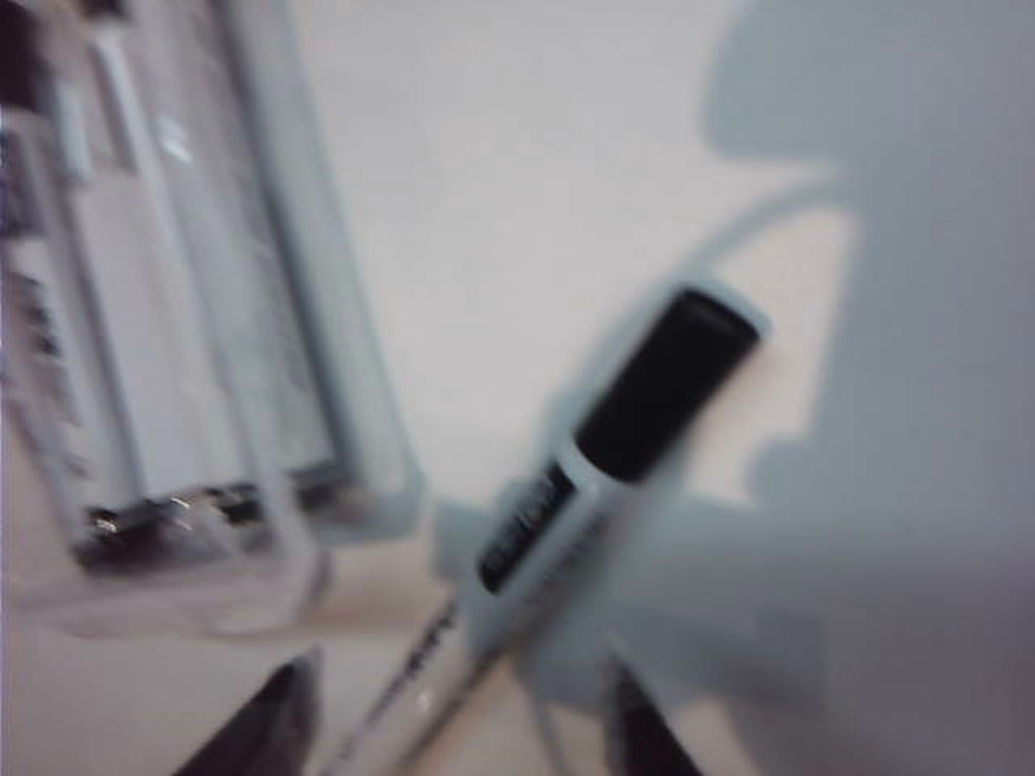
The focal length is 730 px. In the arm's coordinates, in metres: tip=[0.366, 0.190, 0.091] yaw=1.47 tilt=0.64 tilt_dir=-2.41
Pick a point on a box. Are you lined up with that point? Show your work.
Box: pixel (348, 421)
Where the gripper would land if lowered vertically: (617, 546)
Error right in the image ≈ -0.063 m
Error up in the image ≈ 0.019 m
Image right, in the arm's axes = (cos(yaw), sin(yaw)) = (cos(1.47), sin(1.47)) = (0.101, 0.995)
Image up, in the arm's axes = (-sin(yaw), cos(yaw)) = (-0.995, 0.101)
Move = error right * image right + error up * image up = -0.063 * (0.101, 0.995) + 0.019 * (-0.995, 0.101) = (-0.025, -0.061) m
New position = tip + move = (0.366, 0.190) + (-0.025, -0.061) = (0.341, 0.129) m
Length of the move = sqrt((-0.025)^2 + (-0.061)^2) = 0.066 m
Lined up (within 0.02 m)? 0.066 >= 0.02, so no
